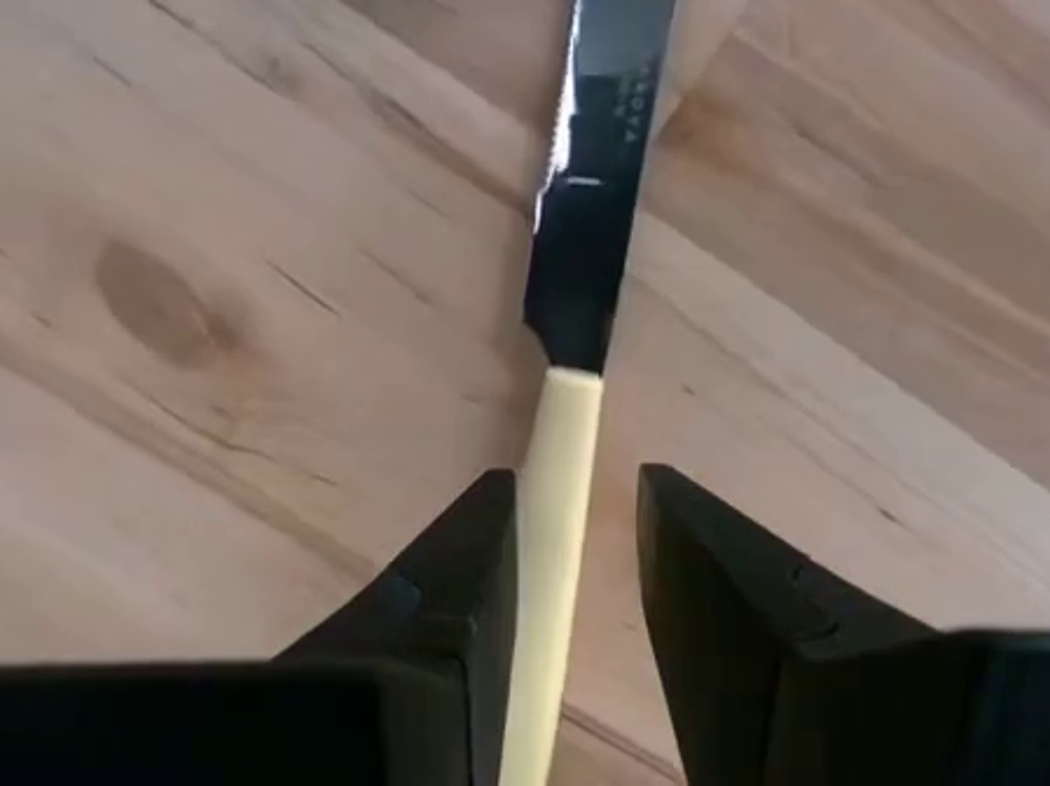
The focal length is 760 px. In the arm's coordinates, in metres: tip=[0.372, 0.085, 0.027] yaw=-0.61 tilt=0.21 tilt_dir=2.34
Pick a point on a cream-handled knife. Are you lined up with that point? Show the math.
Cream-handled knife: pixel (562, 483)
Going straight down, the gripper lands at: (590, 433)
Gap right in the image ≈ -0.005 m
Gap up in the image ≈ -0.009 m
Image right, in the arm's axes = (cos(yaw), sin(yaw)) = (cos(-0.61), sin(-0.61)) = (0.820, -0.573)
Image up, in the arm's axes = (-sin(yaw), cos(yaw)) = (0.573, 0.820)
Move = gap right × image right + gap up × image up = -0.005 × (0.820, -0.573) + (-0.009) × (0.573, 0.820) = (-0.009, -0.005) m
Target = tip + move = (0.372, 0.085) + (-0.009, -0.005) = (0.363, 0.080) m
Length of the move = √((-0.009)² + (-0.005)²) = 0.010 m
Lined up (within 0.02 m)? 0.010 < 0.02, so yes
